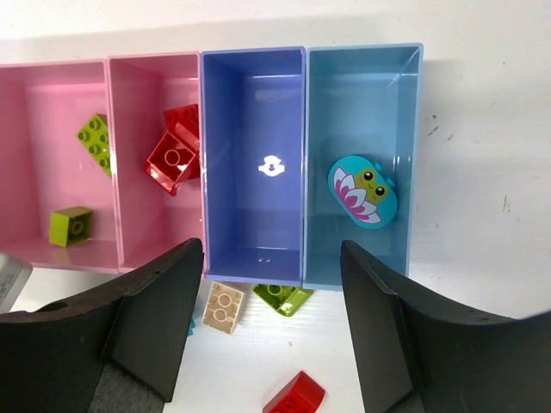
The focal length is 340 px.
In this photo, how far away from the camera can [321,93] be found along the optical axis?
0.286 meters

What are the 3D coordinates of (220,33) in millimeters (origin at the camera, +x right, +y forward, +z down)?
(-56, 301, -153)

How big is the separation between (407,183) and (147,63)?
216 millimetres

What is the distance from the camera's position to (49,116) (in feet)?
1.115

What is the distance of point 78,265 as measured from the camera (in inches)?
10.94

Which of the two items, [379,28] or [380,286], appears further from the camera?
[379,28]

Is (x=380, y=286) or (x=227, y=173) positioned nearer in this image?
(x=380, y=286)

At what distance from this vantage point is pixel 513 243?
284mm

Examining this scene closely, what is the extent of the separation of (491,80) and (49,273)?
0.474 m

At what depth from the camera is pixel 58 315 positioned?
2.59 inches

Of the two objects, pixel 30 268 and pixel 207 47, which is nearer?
pixel 30 268

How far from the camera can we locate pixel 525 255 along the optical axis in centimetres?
28.4

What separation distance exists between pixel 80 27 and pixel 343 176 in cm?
29.2

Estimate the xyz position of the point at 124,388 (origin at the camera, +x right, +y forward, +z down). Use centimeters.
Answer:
(-3.8, 7.9, 4.4)

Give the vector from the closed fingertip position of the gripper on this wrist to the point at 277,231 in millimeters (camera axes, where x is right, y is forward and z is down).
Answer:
(1, 168, 7)

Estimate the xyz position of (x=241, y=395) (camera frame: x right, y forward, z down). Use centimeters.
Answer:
(-4.4, 35.2, 20.1)

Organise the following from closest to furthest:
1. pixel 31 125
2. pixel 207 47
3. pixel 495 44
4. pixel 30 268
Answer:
pixel 30 268, pixel 495 44, pixel 207 47, pixel 31 125

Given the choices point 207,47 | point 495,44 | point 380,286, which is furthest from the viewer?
point 207,47

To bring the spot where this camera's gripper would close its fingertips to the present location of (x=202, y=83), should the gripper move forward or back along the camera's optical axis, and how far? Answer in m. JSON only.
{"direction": "forward", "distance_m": 0.088}

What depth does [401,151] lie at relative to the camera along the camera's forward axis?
26.2 centimetres

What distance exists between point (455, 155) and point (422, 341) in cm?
26.0

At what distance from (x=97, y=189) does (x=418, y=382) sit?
35.5cm

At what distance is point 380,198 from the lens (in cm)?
26.4

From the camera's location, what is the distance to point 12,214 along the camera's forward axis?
332mm

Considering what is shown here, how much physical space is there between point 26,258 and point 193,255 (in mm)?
246

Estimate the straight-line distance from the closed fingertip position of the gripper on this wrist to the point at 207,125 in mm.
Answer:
133

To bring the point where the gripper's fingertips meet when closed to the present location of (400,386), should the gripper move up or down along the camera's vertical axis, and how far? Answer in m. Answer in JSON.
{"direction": "down", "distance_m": 0.021}
